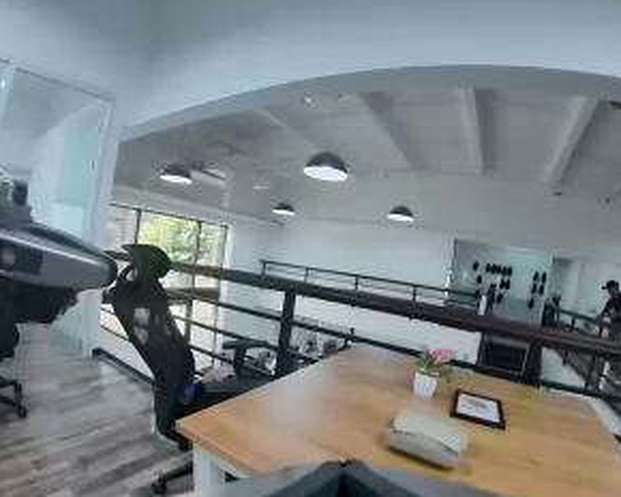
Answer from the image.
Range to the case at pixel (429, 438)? 0.57 m
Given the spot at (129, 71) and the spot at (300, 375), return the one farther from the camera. the spot at (129, 71)
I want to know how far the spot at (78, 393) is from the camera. 1.96 m
